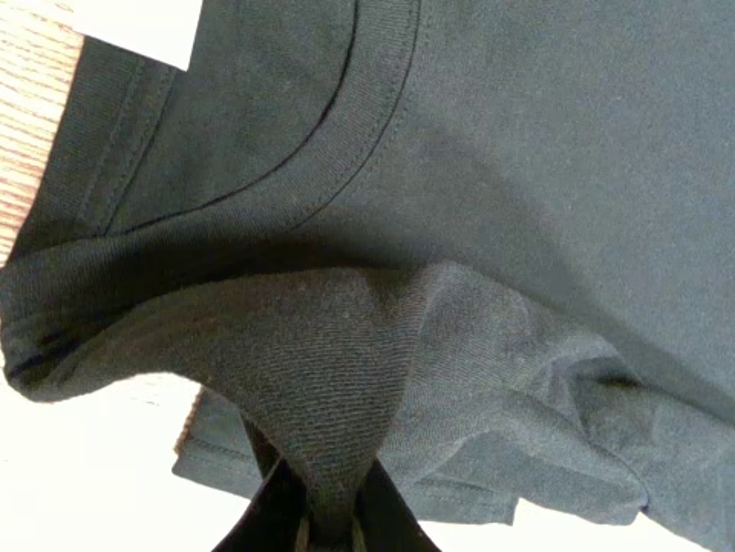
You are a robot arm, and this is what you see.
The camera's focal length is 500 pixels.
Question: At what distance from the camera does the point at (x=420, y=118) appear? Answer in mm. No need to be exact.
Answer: 172 millimetres

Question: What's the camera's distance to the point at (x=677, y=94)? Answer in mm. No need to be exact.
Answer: 198 millimetres

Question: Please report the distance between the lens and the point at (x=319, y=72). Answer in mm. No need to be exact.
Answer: 159 millimetres

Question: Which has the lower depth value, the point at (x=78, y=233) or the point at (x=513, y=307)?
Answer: the point at (x=78, y=233)

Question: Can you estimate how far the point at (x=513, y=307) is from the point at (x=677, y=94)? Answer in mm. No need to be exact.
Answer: 102 millimetres

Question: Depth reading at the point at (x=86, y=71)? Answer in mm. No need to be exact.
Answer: 141 millimetres

